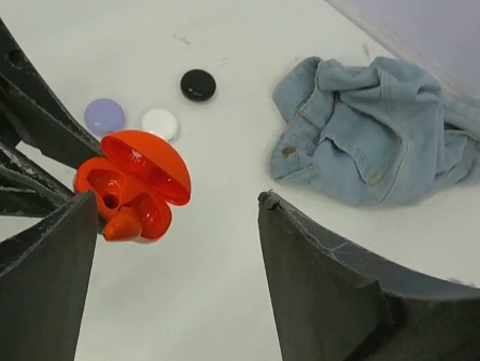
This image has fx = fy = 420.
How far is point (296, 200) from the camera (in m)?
0.52
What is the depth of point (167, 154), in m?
0.18
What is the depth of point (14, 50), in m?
0.19
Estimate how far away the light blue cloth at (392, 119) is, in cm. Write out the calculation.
Actual span ≈ 18.7 cm
Opposite edges: (392, 59), (392, 204)
Apparent span = 204 - 59 = 145 px
Distance = focal length * actual span / apparent span = 420 * 18.7 / 145 = 54.2 cm
